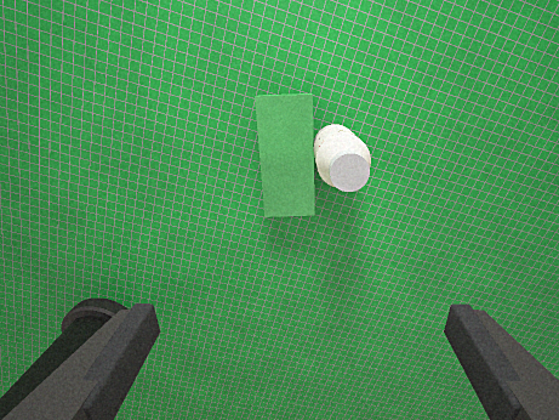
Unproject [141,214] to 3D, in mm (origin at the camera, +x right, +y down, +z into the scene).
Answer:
(-160, 3, 373)

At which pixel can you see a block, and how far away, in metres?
(286,153), 0.295 metres

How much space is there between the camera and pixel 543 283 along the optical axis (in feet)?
1.24

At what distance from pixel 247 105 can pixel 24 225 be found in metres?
0.30

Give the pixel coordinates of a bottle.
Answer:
(346, 160)

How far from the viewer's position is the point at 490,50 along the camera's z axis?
0.28 m

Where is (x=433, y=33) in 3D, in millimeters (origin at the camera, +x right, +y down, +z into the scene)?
(148, -170, 280)

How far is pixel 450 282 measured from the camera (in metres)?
0.38

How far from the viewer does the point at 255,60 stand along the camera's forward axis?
301 millimetres

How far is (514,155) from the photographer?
1.044 ft

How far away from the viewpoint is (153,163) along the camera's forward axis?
348 mm

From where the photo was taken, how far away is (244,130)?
1.075 ft

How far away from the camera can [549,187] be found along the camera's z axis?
329mm

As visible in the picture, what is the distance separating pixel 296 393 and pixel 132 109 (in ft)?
1.47
